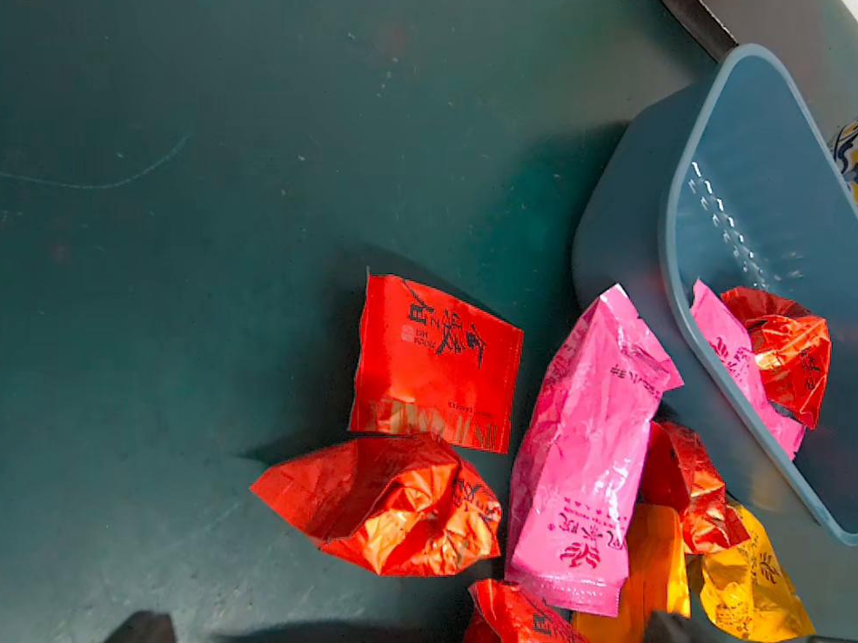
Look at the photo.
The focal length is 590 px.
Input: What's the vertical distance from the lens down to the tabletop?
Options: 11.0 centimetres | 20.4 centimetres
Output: 20.4 centimetres
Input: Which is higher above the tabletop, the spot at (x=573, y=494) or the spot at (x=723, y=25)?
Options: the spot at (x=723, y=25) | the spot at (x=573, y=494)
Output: the spot at (x=573, y=494)
